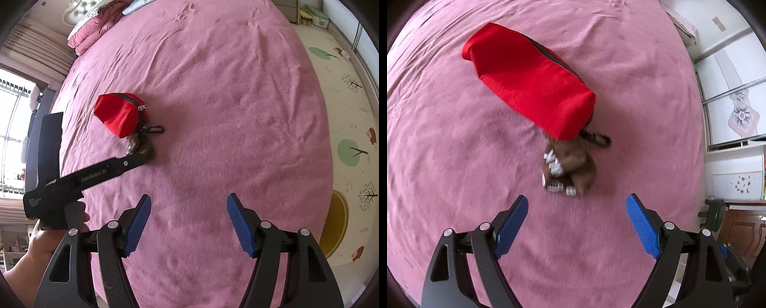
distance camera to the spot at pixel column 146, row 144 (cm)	25
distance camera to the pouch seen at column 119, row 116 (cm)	26
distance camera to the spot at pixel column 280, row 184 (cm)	17
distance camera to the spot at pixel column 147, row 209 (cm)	11
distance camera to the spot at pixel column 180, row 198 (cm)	22
